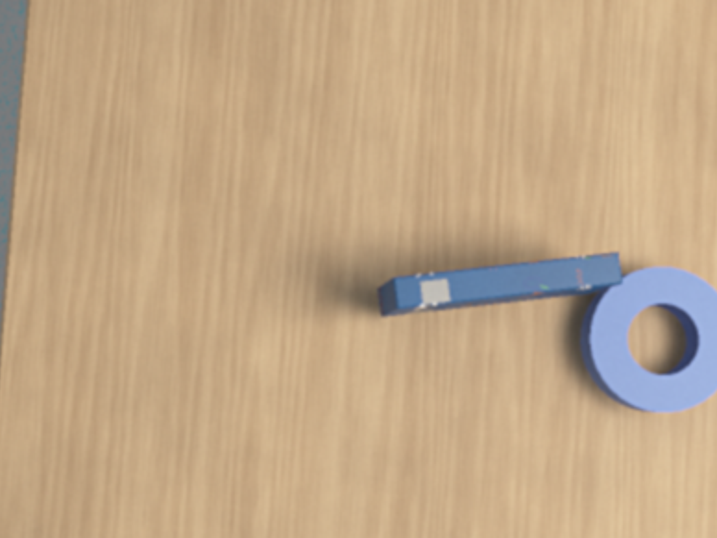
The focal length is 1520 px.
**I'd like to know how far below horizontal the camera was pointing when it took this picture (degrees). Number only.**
83

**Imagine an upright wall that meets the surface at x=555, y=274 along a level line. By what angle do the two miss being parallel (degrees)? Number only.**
90

